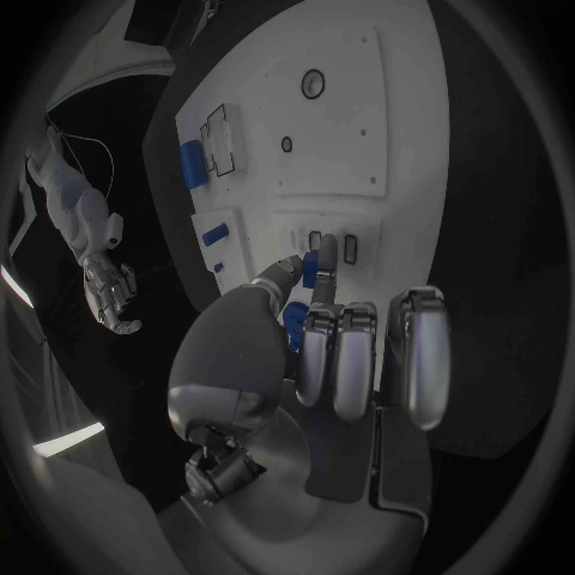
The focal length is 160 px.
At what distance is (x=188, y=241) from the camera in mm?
377

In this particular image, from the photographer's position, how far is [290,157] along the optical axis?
13.5cm

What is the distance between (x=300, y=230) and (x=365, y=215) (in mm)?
68

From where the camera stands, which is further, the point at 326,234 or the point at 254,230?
the point at 254,230

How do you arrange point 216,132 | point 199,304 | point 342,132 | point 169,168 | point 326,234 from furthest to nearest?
point 199,304 > point 169,168 > point 216,132 > point 326,234 > point 342,132

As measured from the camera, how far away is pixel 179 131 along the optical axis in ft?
0.69

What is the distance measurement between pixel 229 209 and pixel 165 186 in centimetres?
31.5

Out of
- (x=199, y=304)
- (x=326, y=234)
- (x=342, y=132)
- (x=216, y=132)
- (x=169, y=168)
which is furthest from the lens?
(x=199, y=304)

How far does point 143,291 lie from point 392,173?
143.3 centimetres

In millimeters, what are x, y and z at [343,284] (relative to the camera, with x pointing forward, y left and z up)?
(175, -58, 4)

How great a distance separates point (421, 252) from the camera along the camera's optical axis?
0.11m

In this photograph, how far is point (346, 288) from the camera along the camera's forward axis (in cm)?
17.5

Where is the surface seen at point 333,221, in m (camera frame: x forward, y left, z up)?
(0.141, -0.039, 0.049)

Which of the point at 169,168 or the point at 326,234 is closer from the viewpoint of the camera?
the point at 326,234

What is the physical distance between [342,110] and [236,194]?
16.1cm

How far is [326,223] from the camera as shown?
0.15 m

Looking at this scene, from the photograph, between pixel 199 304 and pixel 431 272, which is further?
pixel 199 304

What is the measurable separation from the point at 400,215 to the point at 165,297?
1373mm

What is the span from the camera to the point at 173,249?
0.49 metres

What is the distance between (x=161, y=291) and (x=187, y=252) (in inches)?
35.68

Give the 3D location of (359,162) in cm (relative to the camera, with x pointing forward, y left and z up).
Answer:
(10.5, -5.4, 7.8)

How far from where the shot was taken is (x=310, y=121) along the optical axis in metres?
0.11

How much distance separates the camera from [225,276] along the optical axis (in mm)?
299
